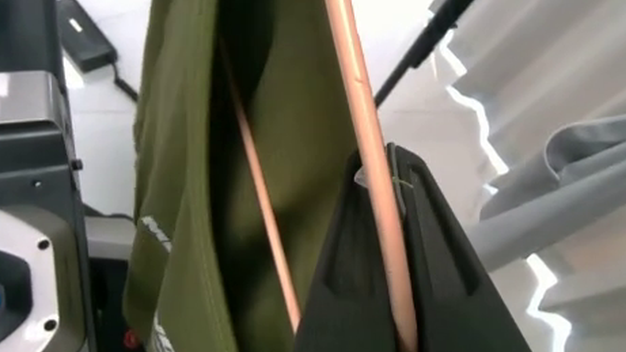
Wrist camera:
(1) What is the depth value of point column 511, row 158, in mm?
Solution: Roughly 1470 millimetres from the viewpoint.
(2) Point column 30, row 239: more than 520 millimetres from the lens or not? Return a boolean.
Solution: False
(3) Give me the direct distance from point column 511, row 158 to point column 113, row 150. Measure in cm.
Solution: ~123.4 centimetres
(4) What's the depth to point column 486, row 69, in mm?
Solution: Around 1514 millimetres.
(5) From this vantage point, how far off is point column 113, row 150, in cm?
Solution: It's 113.4 centimetres away.
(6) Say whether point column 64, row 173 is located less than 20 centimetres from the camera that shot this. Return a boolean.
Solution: False
